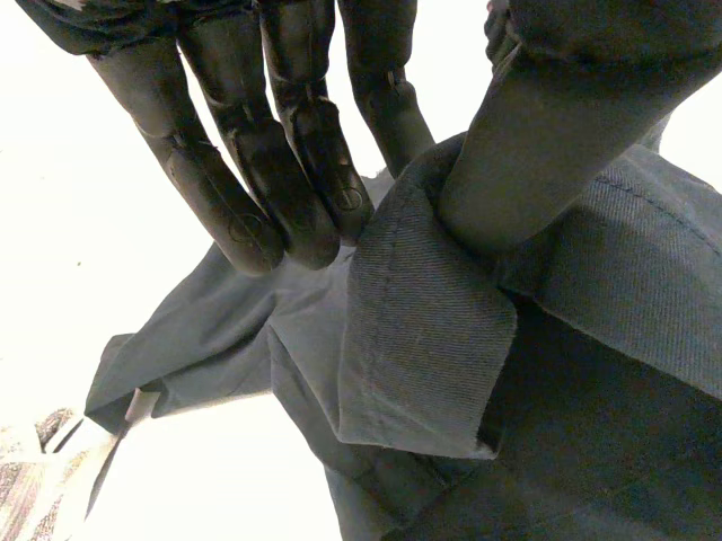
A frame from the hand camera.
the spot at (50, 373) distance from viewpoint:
0.627 metres
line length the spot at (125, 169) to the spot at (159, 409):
0.408 metres
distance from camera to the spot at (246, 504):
0.264 metres
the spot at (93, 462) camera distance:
0.361 metres
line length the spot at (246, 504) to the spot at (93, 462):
0.181 metres
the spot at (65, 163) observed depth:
0.592 metres
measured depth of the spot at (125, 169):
0.632 metres
